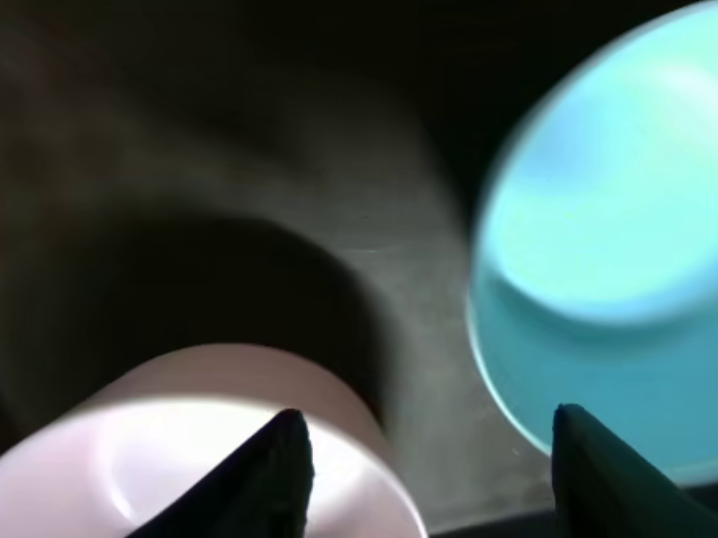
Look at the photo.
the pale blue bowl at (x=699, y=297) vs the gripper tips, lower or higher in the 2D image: higher
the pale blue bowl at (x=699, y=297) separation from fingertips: 4.6 inches
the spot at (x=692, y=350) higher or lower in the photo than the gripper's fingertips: higher
